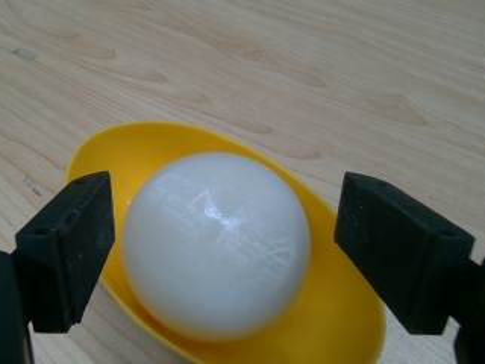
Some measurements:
**Question:** If you covered the half of the photo that doesn't show the part of the yellow bowl near (326, 331), which half would stay visible, left or right? Format: JSON
**Answer:** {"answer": "right"}

**Question:** If the yellow bowl near (326, 331) were slid straight up to the top edge of the photo, would it still be in the left half? Format: JSON
**Answer:** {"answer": "no"}

